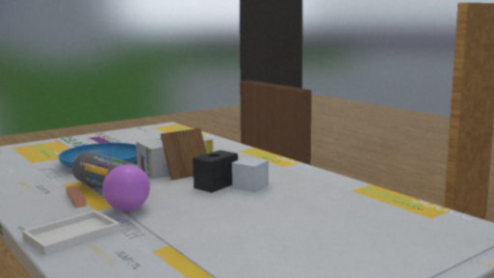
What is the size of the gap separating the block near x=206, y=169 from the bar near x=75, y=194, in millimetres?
173
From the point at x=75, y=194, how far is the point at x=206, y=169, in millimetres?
209
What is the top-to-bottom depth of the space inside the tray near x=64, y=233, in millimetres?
9
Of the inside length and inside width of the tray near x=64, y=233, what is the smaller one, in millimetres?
60
